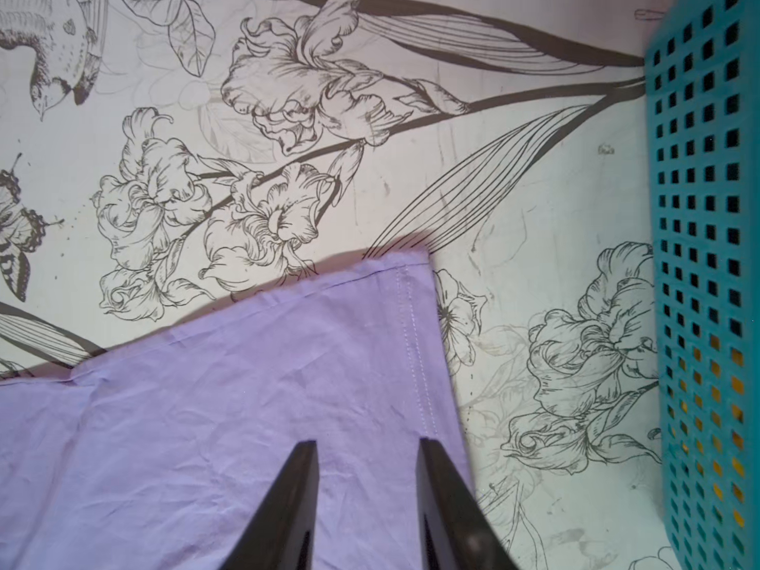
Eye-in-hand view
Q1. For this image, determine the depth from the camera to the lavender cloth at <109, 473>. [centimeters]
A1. 26

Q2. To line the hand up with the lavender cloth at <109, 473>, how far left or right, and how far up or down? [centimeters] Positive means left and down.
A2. 19, 15

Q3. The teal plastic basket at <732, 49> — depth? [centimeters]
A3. 11

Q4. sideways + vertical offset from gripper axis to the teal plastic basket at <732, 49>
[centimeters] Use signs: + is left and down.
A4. -12, -10

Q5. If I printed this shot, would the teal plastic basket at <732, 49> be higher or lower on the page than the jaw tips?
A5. higher

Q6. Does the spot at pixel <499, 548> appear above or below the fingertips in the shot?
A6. below

